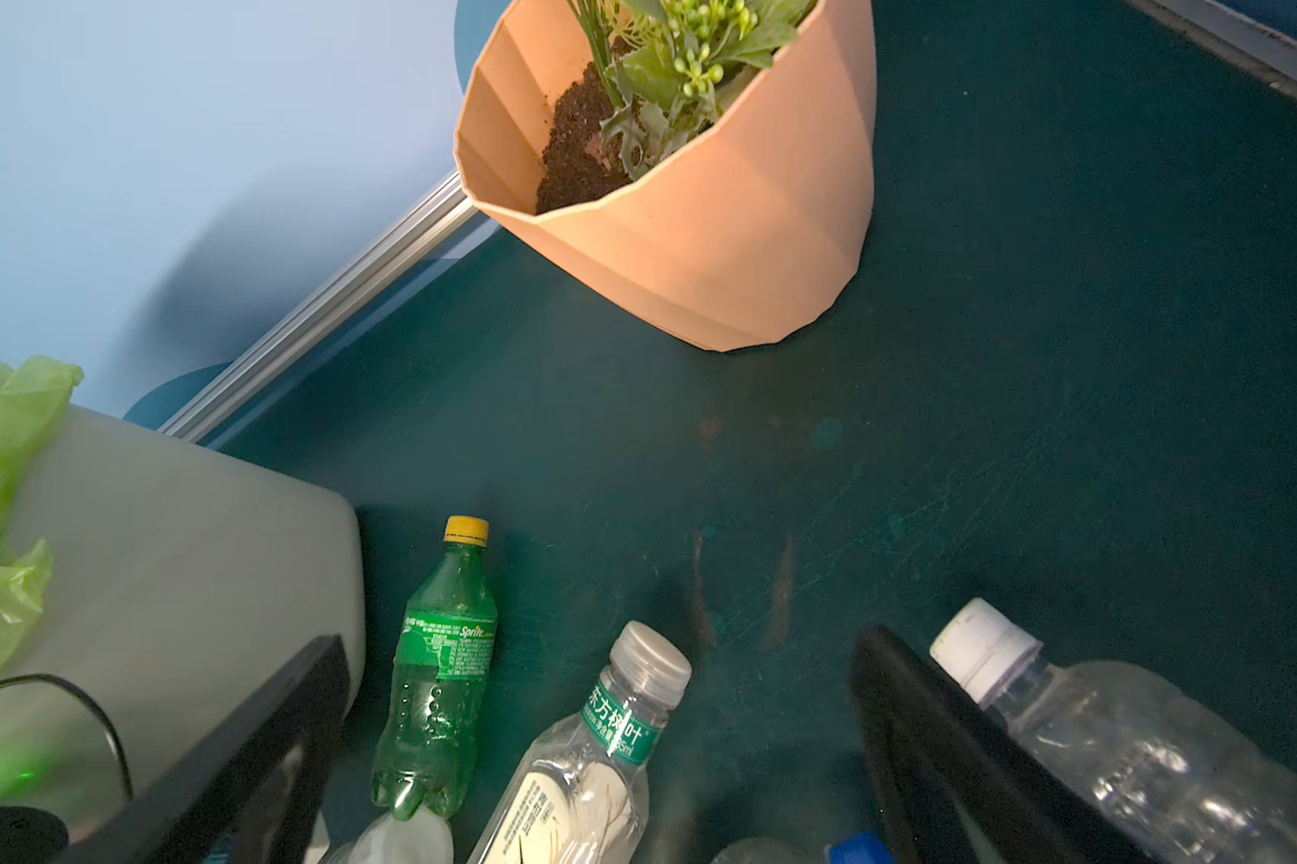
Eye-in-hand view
Input: More than 4.8 inches wide: is that true of the green Sprite bottle at 444,653?
Output: no
Input: How far apart, point to point, are the white cap at 979,646 and the yellow cap at 464,527? Answer in a sentence.
Output: The real-world distance between the white cap at 979,646 and the yellow cap at 464,527 is approximately 11.6 inches.
